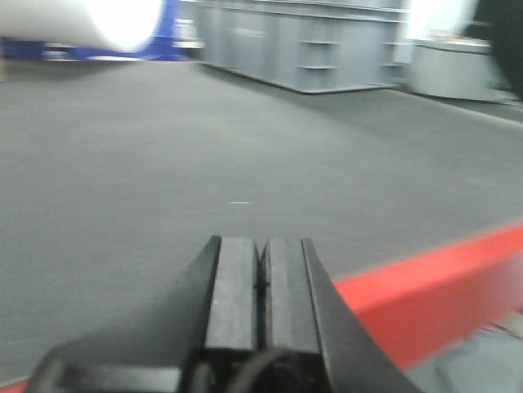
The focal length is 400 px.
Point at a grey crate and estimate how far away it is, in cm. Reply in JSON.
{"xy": [313, 47], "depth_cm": 96.7}
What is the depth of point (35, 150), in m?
0.52
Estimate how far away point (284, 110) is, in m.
0.85
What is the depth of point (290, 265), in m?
0.10
